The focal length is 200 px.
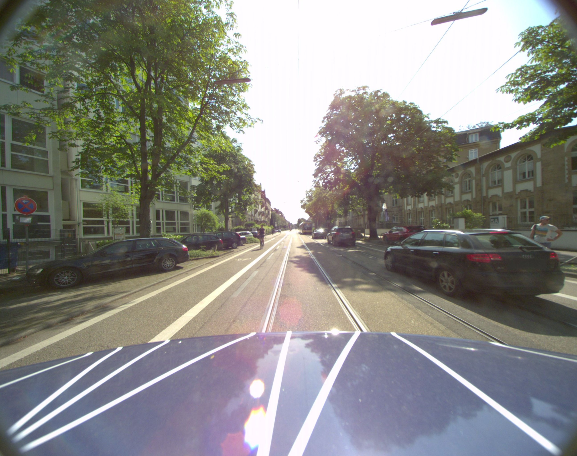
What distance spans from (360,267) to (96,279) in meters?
9.47

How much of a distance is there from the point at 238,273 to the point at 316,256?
5.24 meters

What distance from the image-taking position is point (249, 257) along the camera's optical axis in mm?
12716

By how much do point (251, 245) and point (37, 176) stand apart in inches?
600

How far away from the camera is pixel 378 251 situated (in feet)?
44.3

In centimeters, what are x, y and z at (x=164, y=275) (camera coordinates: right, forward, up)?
(-500, 810, -182)

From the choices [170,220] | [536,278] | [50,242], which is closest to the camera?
[536,278]

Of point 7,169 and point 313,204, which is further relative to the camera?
point 313,204

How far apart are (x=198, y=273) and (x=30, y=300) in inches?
175

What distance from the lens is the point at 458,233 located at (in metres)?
15.8

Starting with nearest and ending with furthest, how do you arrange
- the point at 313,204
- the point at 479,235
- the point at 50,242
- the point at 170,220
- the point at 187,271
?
the point at 187,271 → the point at 50,242 → the point at 479,235 → the point at 170,220 → the point at 313,204

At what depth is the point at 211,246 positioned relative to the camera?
568 inches

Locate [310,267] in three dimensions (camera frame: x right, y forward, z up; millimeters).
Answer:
(886, 8729, -1595)

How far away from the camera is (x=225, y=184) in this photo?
19.6m

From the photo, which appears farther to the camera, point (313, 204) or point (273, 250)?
point (313, 204)

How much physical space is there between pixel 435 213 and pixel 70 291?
3448 cm

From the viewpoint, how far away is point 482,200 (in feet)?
66.6

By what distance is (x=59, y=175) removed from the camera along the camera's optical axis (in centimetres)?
1198

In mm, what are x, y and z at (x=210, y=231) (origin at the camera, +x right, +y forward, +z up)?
(-11233, 28632, -180)

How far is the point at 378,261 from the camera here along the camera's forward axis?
9.65m

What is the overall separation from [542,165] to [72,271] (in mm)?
28050

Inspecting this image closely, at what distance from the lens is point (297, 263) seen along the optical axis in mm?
9868

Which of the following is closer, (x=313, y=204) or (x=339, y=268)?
(x=339, y=268)
